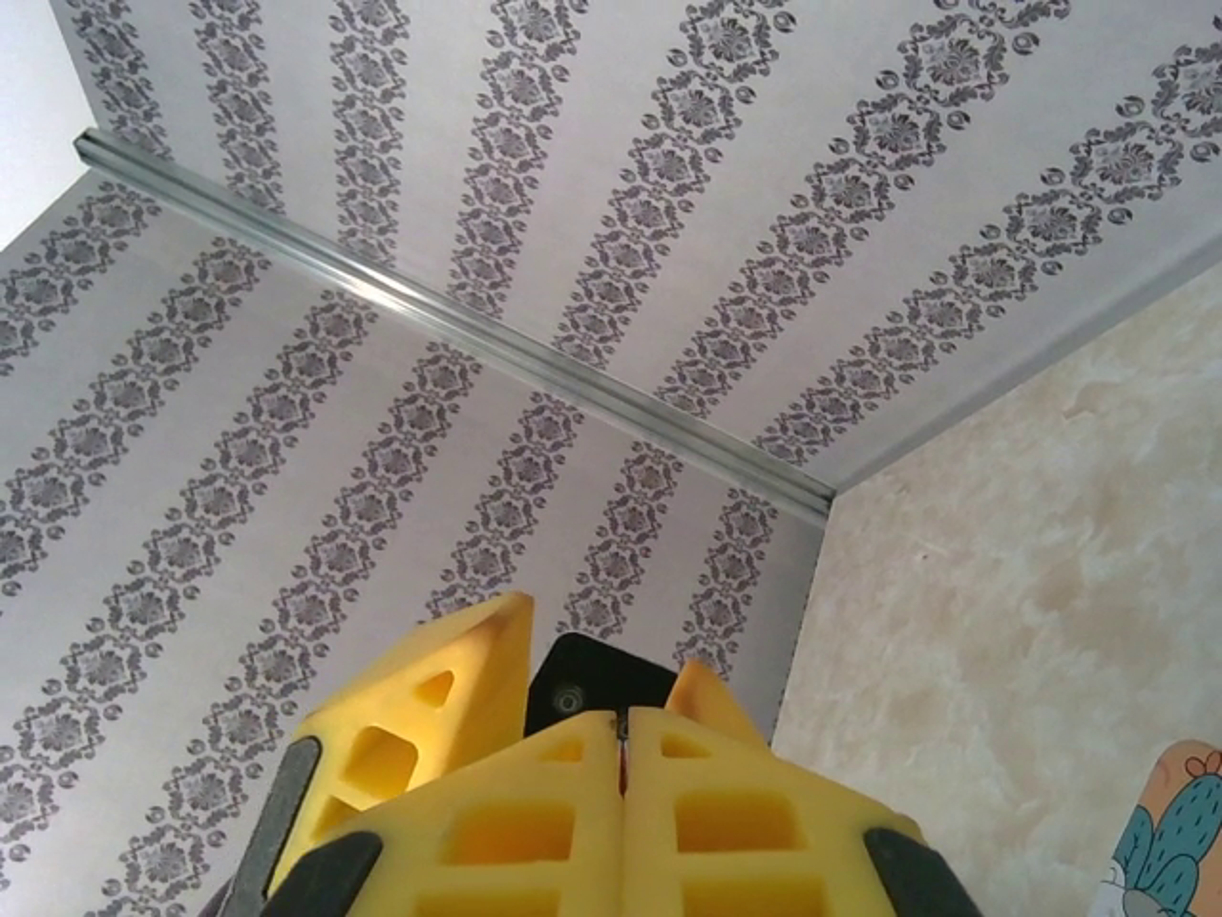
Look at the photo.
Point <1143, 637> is 0 mm above the table.
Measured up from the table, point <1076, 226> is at 58 mm.
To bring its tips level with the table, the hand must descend 310 mm.
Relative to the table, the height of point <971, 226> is 113 mm.
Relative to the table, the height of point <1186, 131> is 62 mm.
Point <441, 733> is 330 mm above the table.
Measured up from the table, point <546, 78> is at 456 mm.
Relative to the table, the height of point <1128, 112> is 97 mm.
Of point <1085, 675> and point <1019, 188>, point <1085, 675> is lower.
